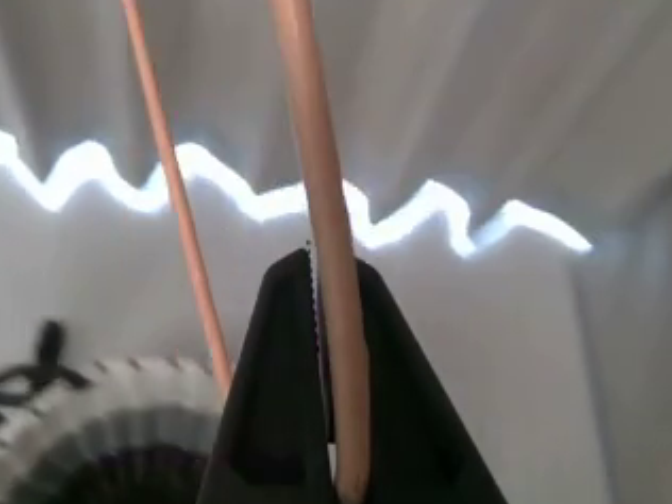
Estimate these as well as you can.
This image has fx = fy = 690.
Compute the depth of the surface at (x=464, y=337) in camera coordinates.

124.3 centimeters.

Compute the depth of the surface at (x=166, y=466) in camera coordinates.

92.0 centimeters.

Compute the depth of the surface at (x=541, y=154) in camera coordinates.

115.9 centimeters.

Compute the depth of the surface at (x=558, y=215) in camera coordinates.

132.4 centimeters.

